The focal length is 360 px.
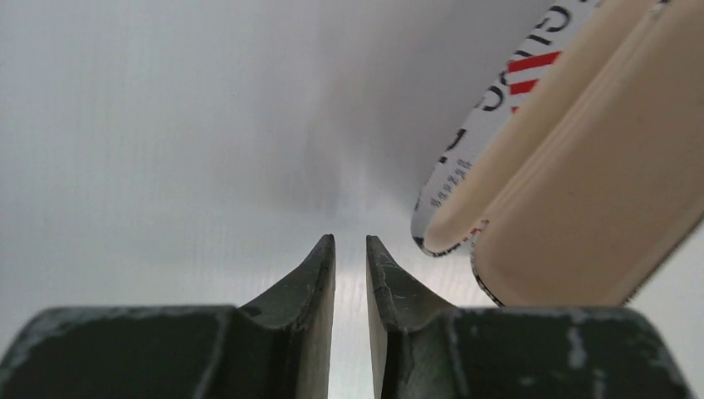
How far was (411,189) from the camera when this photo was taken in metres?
0.16

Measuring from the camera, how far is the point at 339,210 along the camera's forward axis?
0.16m

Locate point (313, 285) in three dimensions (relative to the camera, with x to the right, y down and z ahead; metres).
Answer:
(-0.011, 0.021, 0.092)

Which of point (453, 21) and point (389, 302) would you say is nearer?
point (389, 302)

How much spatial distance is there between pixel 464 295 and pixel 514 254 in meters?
0.03

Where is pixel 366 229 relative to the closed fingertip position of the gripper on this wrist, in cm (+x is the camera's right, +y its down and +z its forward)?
(0.7, -0.5, 1.6)

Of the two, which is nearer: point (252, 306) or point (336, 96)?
point (252, 306)

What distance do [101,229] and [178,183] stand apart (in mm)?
39

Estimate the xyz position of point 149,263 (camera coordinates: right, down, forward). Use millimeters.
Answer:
(-91, 27, 158)

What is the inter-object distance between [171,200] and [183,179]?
0.036 feet

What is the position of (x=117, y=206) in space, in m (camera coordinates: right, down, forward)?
(-0.101, 0.002, 0.151)

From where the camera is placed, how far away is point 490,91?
11.3 cm

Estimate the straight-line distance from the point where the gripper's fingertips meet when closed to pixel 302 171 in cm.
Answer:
3.8

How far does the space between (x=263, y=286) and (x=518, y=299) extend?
114mm

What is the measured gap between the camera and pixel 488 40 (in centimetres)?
15.2

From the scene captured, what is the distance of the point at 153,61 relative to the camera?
0.461ft

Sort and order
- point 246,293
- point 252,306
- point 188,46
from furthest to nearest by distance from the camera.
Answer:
1. point 246,293
2. point 188,46
3. point 252,306

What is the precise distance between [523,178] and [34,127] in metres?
0.21

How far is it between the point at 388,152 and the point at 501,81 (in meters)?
0.06

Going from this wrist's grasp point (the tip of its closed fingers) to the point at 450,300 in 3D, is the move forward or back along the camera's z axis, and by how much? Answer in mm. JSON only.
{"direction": "forward", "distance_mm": 29}

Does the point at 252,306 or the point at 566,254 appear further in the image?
the point at 566,254

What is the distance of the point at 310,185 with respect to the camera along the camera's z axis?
0.16 meters

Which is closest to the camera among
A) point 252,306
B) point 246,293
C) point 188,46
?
point 252,306

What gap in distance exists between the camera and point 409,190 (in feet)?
0.54

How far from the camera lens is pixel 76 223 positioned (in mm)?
151

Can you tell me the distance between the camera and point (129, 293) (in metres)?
0.16

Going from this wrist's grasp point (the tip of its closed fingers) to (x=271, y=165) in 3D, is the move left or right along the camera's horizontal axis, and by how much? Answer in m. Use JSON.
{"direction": "left", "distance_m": 0.034}
